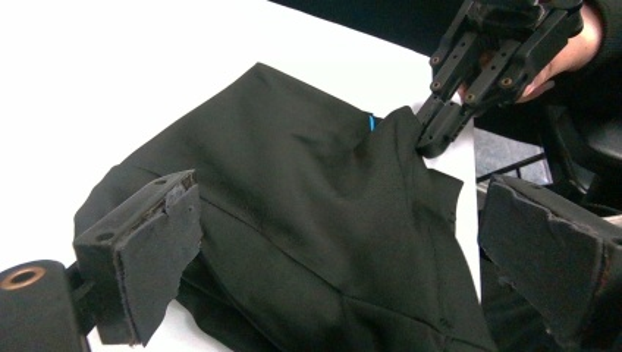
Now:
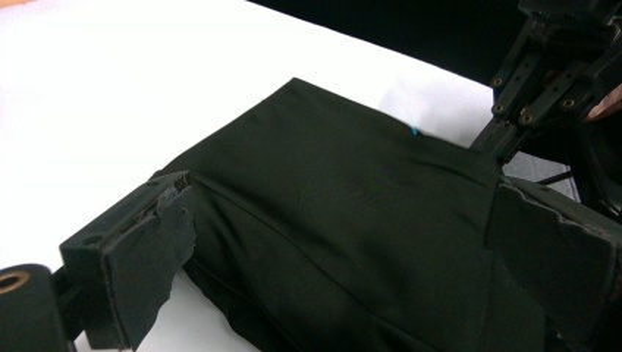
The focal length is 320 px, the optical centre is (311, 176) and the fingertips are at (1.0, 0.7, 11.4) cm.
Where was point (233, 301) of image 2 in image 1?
[199, 300]
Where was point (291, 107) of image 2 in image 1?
[257, 94]
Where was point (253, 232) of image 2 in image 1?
[216, 223]
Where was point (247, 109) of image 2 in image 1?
[213, 95]
